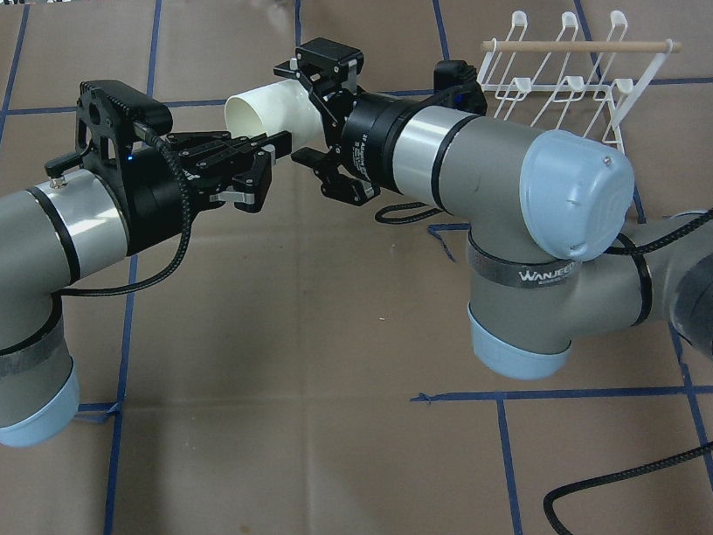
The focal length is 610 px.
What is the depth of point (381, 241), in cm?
87.3
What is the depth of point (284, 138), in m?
0.557
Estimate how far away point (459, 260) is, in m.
0.856
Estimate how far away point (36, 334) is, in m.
0.432
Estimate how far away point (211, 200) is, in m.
0.487
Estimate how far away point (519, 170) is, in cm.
38.3
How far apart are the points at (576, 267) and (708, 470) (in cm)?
49.4
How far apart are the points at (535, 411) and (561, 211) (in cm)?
48.4
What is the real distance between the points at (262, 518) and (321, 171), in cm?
42.9
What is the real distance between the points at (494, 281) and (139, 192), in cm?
26.4
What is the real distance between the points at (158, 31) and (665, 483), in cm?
99.0
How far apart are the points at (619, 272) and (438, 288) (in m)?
0.402
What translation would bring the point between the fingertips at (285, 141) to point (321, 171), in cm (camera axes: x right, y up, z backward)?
3.5, -2.5, -2.6
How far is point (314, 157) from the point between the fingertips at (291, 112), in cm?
5.1
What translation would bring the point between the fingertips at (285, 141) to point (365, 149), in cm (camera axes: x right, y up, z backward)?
6.4, -2.1, 8.4
